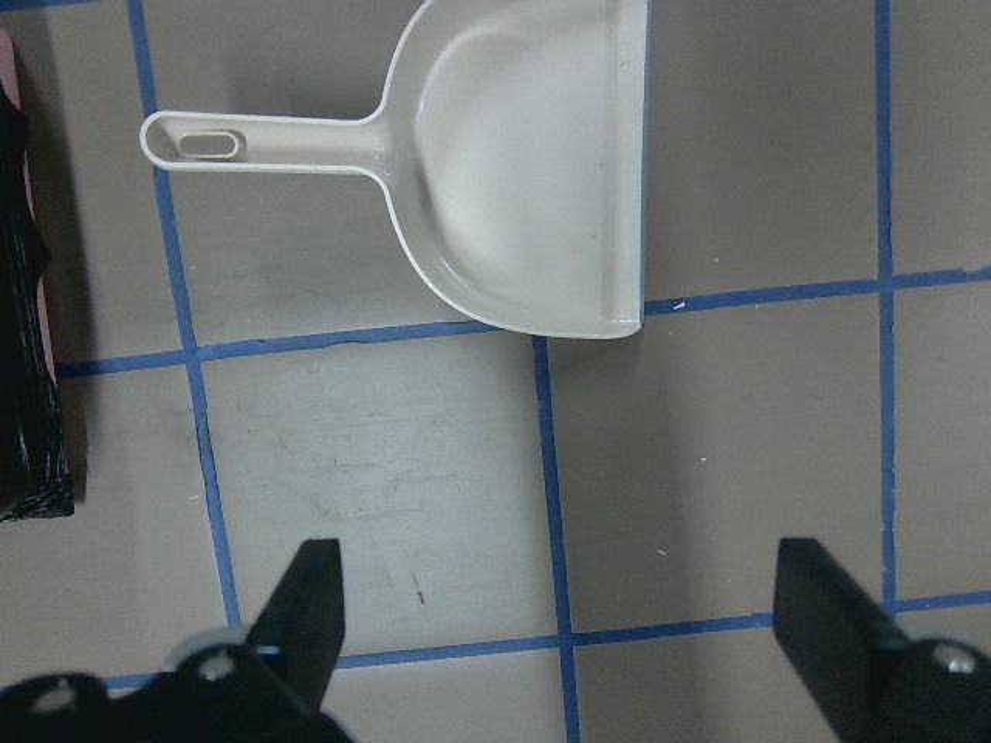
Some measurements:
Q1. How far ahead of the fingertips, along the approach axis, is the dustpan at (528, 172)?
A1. The forward offset of the dustpan at (528, 172) from the gripper's fingertips along the approach axis is 346mm.

